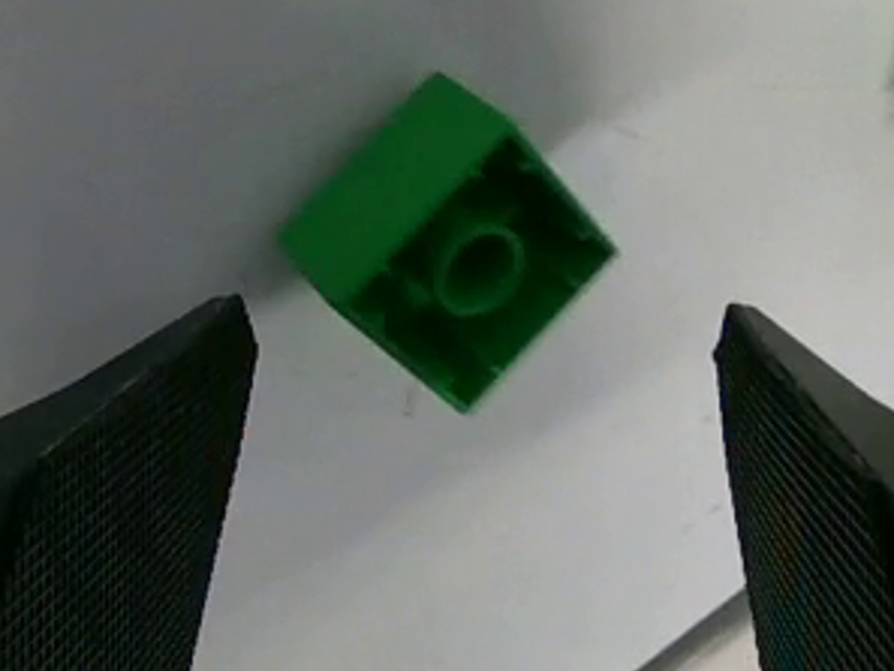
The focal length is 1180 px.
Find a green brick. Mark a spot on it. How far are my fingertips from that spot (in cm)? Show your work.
Where the fingertips would meet: pixel (478, 322), depth ≈ 14.9 cm
Green brick: pixel (447, 242), depth ≈ 14.4 cm
Forward = object depth - fingertip depth = 14.4 - 14.9 = -0.5 cm
Right of the fingertips ≈ -0.4 cm
Down from the fingertips ≈ -1.0 cm
Distance = √(forward² + right² + down²) = √((-0.5)² + (-0.4)² + (-1.0)²) = 1.2 cm
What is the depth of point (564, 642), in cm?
23.7
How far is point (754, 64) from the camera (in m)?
0.197
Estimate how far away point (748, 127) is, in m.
0.203
